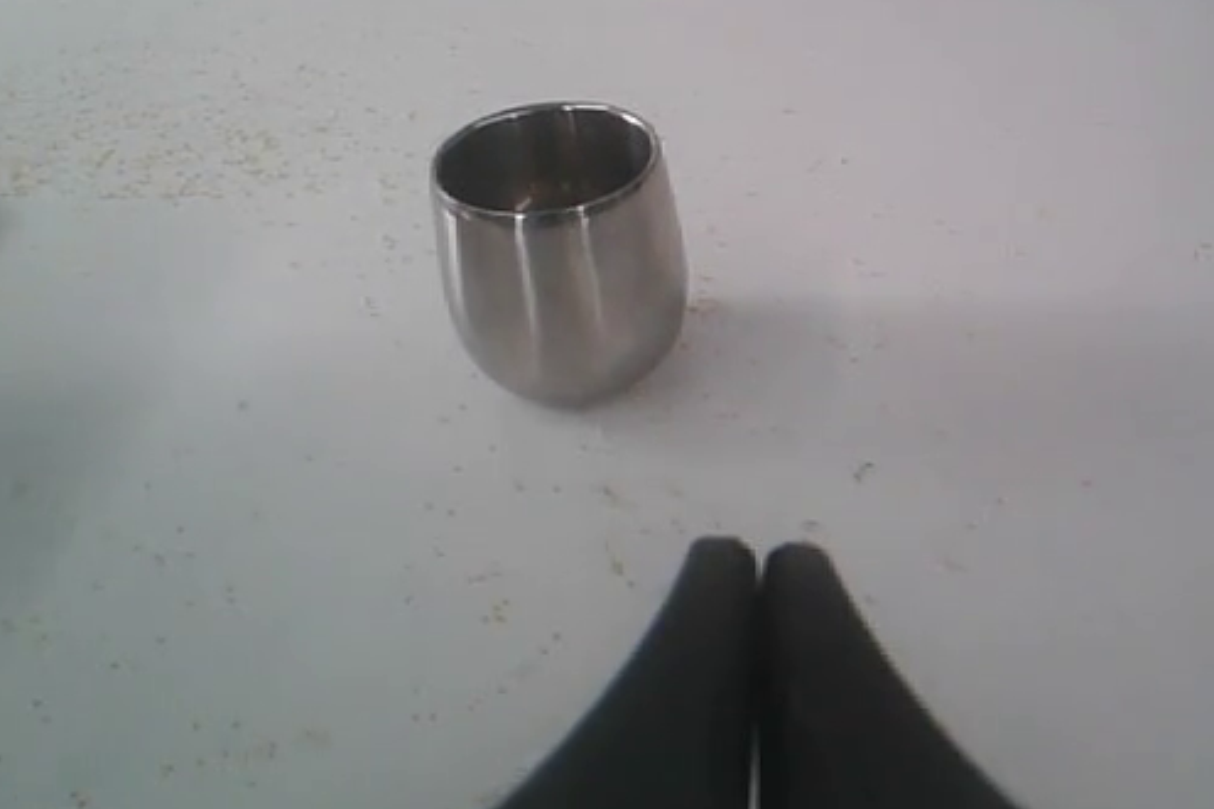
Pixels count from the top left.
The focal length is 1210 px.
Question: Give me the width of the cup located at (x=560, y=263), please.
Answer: My estimate is 0.074 m.

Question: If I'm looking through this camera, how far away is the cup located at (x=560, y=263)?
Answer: Somewhere near 0.353 m.

